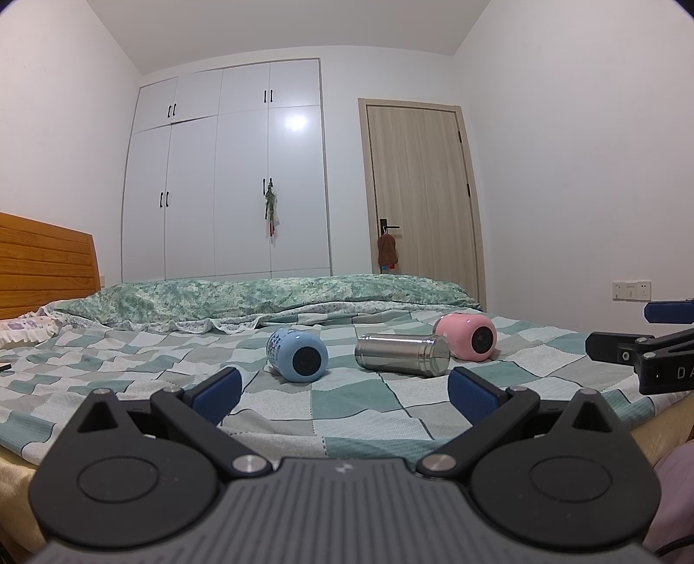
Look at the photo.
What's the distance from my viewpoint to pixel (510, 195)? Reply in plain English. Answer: Its depth is about 6.8 feet.
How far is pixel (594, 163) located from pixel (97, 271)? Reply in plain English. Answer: ~10.2 feet
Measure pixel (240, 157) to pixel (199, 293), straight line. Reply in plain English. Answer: Looks like 4.9 feet.
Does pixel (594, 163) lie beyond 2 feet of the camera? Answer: yep
